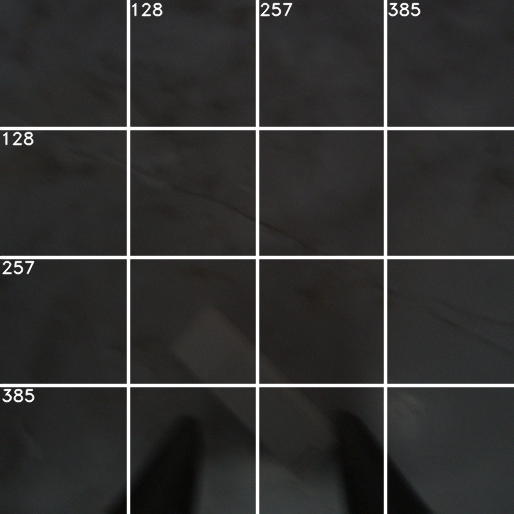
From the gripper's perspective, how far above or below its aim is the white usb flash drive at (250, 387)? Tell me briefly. 1.6cm up in the tool frame.
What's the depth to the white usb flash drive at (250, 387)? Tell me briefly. Close to 8.9cm.
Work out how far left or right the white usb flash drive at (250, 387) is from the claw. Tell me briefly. Something like 0.6cm left.
